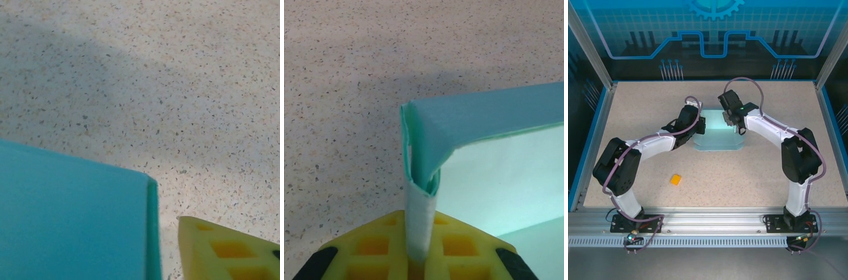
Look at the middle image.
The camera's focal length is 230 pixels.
camera-to-paper box seen at (506, 169) distance	152 millimetres.
the surface at (451, 89) depth from viewpoint	273 millimetres.
the surface at (347, 243) z-depth	63 millimetres.
the surface at (428, 82) distance from viewpoint	271 millimetres.
the surface at (389, 81) camera depth	262 millimetres.
